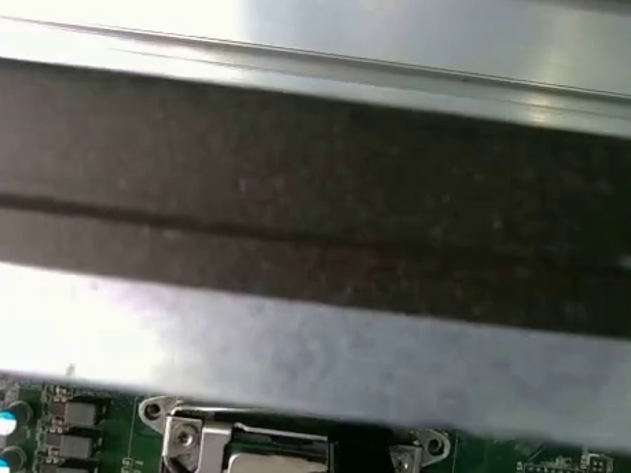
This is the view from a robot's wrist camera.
Input: What depth would a depth sensor at the camera report for the point at (x=128, y=322) in mm?
Output: 32 millimetres
Input: closest to cam between the point at (x=54, y=462) and the point at (x=595, y=40)?
Output: The point at (x=54, y=462)
Input: How far does the point at (x=595, y=40) sit from the point at (x=546, y=44) in mm?
Output: 20 millimetres
Input: How far does the point at (x=605, y=109) lie from the point of view of this shot in mm?
Output: 212 millimetres
Input: Going by depth from the camera, is the point at (x=91, y=355) the nearer one relative to the point at (x=546, y=44)?
Output: Yes
